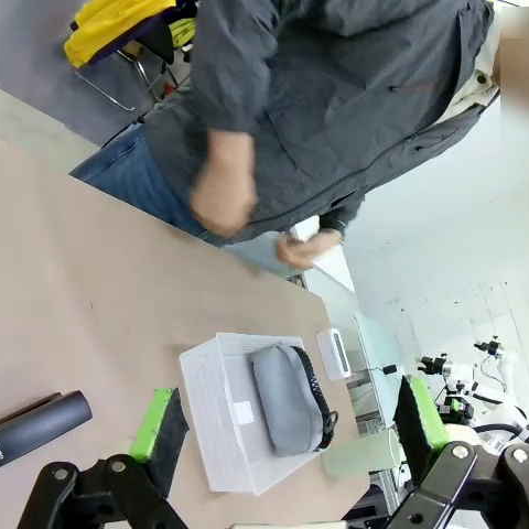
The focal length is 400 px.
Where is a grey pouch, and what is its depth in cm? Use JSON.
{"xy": [300, 419], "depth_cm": 62.2}
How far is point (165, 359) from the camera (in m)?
0.506
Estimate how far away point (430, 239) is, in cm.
359.2
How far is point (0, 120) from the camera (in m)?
1.271
